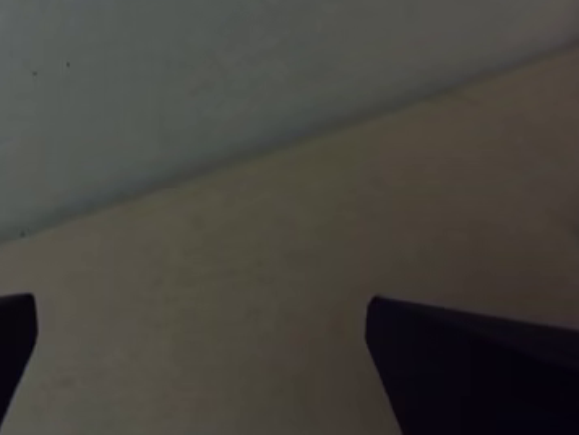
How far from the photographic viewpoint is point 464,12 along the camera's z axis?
55.9 cm

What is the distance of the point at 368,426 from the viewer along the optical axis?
26.7 centimetres

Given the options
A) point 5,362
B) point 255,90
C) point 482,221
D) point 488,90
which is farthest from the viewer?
point 488,90

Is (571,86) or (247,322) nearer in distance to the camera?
(247,322)

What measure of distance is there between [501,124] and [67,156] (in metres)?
0.400

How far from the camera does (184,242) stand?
16.80 inches

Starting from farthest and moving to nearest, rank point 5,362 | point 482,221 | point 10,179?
point 10,179 > point 482,221 > point 5,362

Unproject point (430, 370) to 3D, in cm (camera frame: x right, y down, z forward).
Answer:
(2.3, 2.5, 8.6)

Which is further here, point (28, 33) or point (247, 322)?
point (28, 33)

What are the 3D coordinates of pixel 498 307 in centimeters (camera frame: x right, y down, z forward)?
(12.6, 5.5, 31.7)

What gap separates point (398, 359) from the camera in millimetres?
97

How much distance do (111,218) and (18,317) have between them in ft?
1.312

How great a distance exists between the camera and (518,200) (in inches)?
15.76

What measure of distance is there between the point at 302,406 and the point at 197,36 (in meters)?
0.320

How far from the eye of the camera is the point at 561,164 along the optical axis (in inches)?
16.85

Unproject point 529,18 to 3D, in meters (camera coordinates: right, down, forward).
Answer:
(0.297, -0.228, 0.602)

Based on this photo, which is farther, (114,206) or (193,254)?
(114,206)

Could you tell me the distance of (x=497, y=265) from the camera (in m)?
0.348

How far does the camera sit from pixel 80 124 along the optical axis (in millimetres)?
450

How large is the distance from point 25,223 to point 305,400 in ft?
1.050

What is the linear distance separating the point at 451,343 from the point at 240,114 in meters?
0.448

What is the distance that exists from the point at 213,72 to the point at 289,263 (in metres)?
0.196

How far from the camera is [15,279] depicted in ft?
1.357
